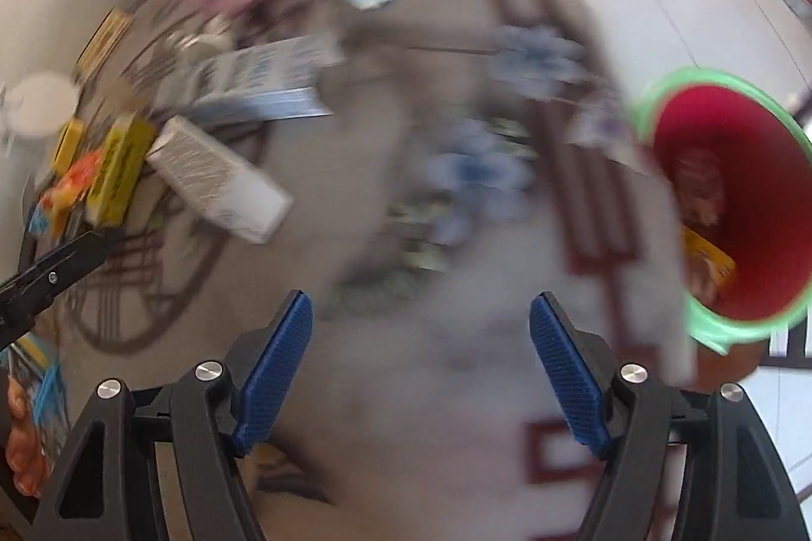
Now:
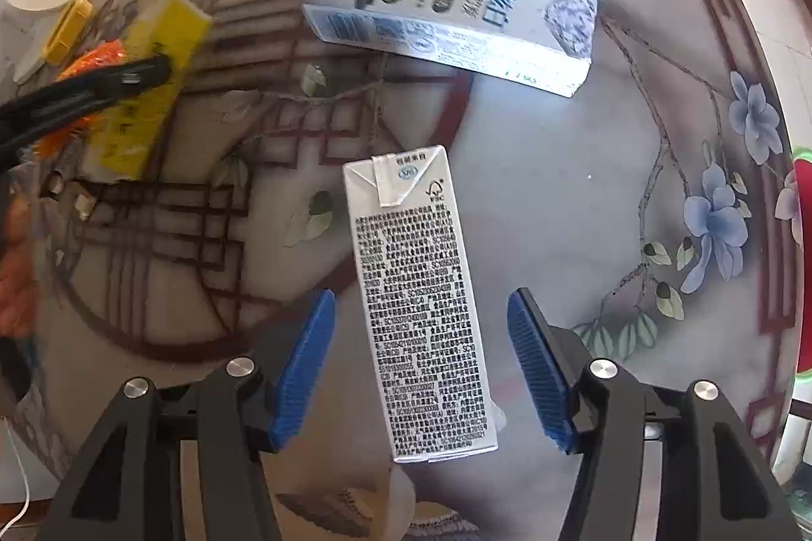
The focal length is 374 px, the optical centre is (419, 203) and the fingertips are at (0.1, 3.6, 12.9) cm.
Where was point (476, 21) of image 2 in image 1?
[245, 89]
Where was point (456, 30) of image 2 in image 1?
[237, 99]
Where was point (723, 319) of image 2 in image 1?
[501, 263]
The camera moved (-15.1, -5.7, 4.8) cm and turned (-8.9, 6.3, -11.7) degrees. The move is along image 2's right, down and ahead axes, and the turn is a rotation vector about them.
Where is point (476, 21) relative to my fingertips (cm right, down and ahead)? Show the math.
Same point in image 1: (245, 89)
Lens distortion: too large to triangulate
Depth ~ 15.7 cm
Right of the camera ~ 2.7 cm
Down from the camera ~ -8.4 cm
Offset = (right, down, depth) - fingertips = (2.7, -8.4, 15.7) - (0.1, 3.6, 12.9) = (2.6, -12.0, 2.8) cm
Is that point where the fingertips would close? no
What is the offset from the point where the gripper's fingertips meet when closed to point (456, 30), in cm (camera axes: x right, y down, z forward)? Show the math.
Same point in image 1: (237, 99)
Lens distortion: too large to triangulate
Depth ~ 16.1 cm
Right of the camera ~ 1.7 cm
Down from the camera ~ -8.1 cm
Offset = (right, down, depth) - fingertips = (1.7, -8.1, 16.1) - (0.1, 3.6, 12.9) = (1.6, -11.7, 3.2) cm
Is that point where the fingertips would close? no
